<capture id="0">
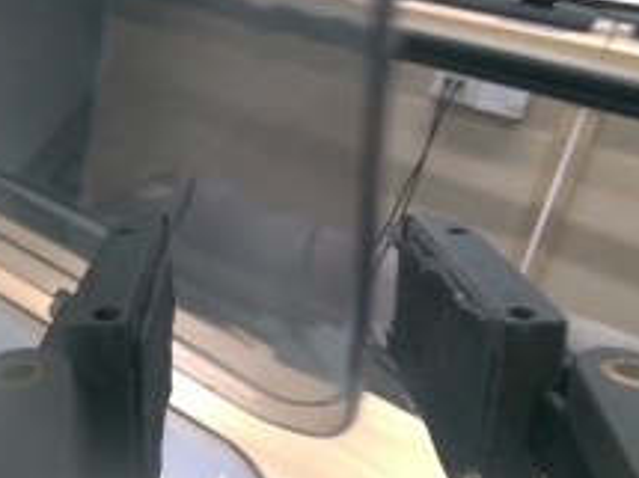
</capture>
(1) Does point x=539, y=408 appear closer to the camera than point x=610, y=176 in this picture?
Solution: yes
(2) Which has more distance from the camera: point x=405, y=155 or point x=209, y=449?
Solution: point x=405, y=155
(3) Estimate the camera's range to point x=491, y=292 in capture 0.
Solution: ~7.9 cm
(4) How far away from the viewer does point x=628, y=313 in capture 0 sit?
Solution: ~130.2 cm
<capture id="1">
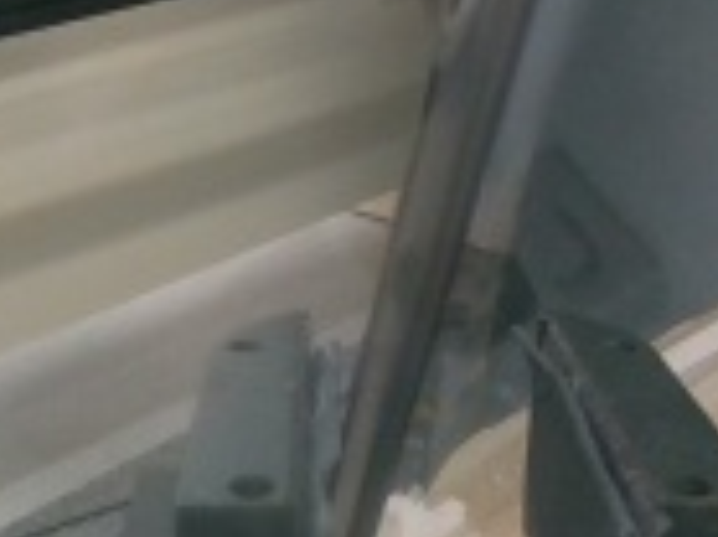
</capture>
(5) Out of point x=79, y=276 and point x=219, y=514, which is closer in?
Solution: point x=219, y=514
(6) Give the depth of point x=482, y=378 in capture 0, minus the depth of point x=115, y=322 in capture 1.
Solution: -191.1 cm
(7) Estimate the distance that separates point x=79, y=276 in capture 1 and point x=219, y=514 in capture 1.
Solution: ~142.6 cm
